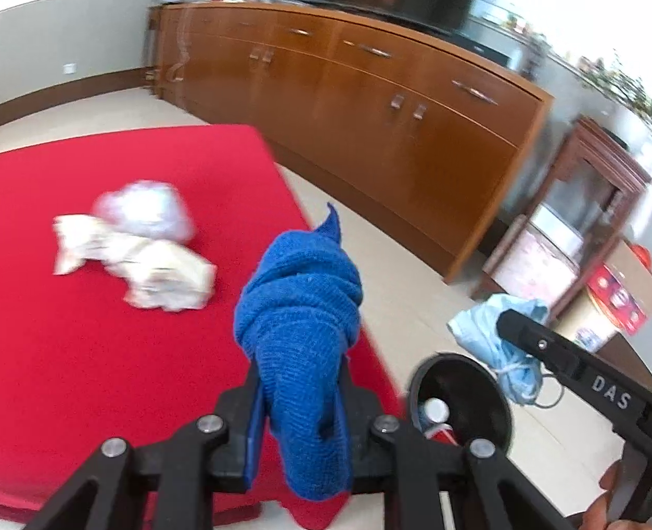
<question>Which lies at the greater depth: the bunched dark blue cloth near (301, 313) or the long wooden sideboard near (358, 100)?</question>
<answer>long wooden sideboard</answer>
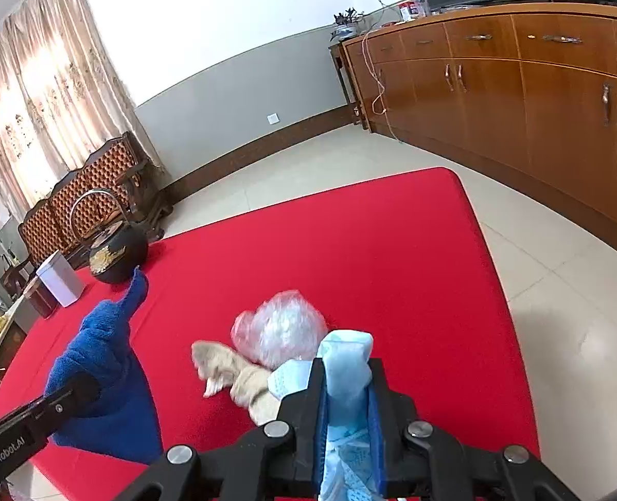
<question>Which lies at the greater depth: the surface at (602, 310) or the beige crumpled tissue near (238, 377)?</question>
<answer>surface at (602, 310)</answer>
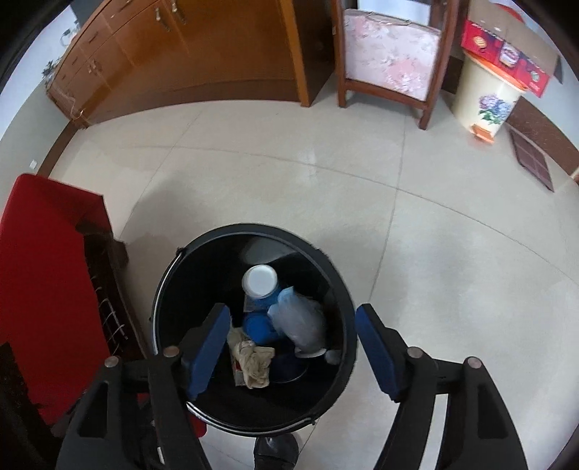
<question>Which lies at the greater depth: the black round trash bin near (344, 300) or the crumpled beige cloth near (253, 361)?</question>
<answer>crumpled beige cloth</answer>
